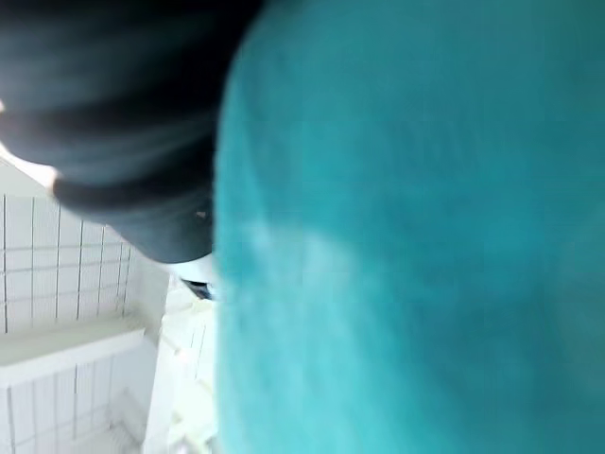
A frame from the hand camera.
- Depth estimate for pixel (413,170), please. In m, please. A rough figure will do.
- I'd estimate 0.06 m.
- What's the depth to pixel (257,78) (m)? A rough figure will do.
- I'd say 0.08 m.
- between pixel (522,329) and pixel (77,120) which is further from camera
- It would be pixel (77,120).
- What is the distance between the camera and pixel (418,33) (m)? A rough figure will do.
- Its depth is about 0.06 m.
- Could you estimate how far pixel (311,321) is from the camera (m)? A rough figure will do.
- The camera is 0.07 m from pixel (311,321).
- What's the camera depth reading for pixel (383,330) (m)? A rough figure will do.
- Roughly 0.06 m from the viewpoint.
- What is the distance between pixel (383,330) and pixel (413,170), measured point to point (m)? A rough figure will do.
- About 0.04 m.
